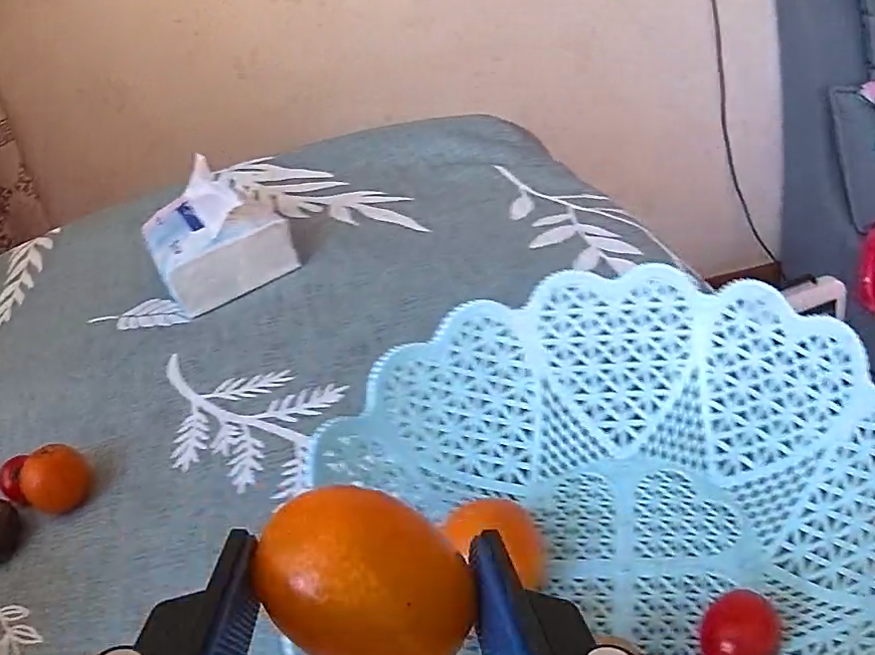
Operator: In image coordinates, is the basket at pixel (693,444) located right or left of the smooth oval orange fruit at pixel (357,580)?
Robot: right
Operator: Does the basket at pixel (693,444) have to move farther from or closer to the camera to get to the smooth oval orange fruit at pixel (357,580)?
Robot: closer
Operator: In the photo, is the smooth oval orange fruit at pixel (357,580) further right or further left than the small red fruit at pixel (737,625)?
Robot: left
Operator: To put the small red fruit at pixel (737,625) at the basket at pixel (693,444), which way in the frame must it move? Answer with up or down.
Robot: up
